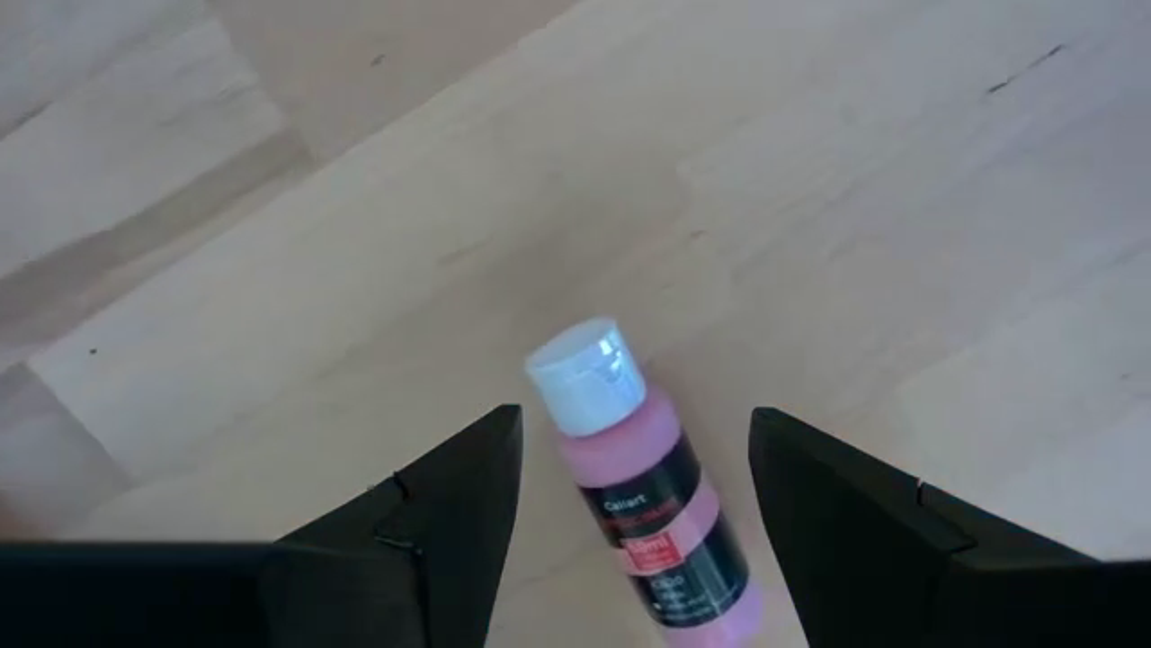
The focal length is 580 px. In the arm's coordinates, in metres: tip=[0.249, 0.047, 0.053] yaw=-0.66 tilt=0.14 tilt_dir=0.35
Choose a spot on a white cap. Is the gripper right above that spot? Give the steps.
White cap: at (585, 375)
Where the gripper would land: (611, 370)
Offset right in the image ~ -0.006 m
Offset up in the image ~ -0.001 m
Image right, in the arm's axes = (cos(yaw), sin(yaw)) = (cos(-0.66), sin(-0.66)) = (0.790, -0.613)
Image up, in the arm's axes = (-sin(yaw), cos(yaw)) = (0.613, 0.790)
Move = offset right * image right + offset up * image up = -0.006 * (0.790, -0.613) + (-0.001) * (0.613, 0.790) = (-0.005, 0.003) m
Target = tip + move = (0.249, 0.047) + (-0.005, 0.003) = (0.244, 0.050) m
Length of the move = sqrt((-0.005)**2 + 0.003**2) = 0.006 m
Lined up (within 0.02 m)? 0.006 < 0.02, so yes
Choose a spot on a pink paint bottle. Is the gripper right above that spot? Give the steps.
Pink paint bottle: at (642, 504)
Where the gripper would land: (611, 370)
Offset right in the image ~ 0.008 m
Offset up in the image ~ -0.035 m
Image right, in the arm's axes = (cos(yaw), sin(yaw)) = (cos(-0.66), sin(-0.66)) = (0.790, -0.613)
Image up, in the arm's axes = (-sin(yaw), cos(yaw)) = (0.613, 0.790)
Move = offset right * image right + offset up * image up = 0.008 * (0.790, -0.613) + (-0.035) * (0.613, 0.790) = (-0.015, -0.033) m
Target = tip + move = (0.249, 0.047) + (-0.015, -0.033) = (0.234, 0.014) m
Length of the move = sqrt((-0.015)**2 + (-0.033)**2) = 0.036 m
Lined up (within 0.02 m)? 0.036 >= 0.02, so no
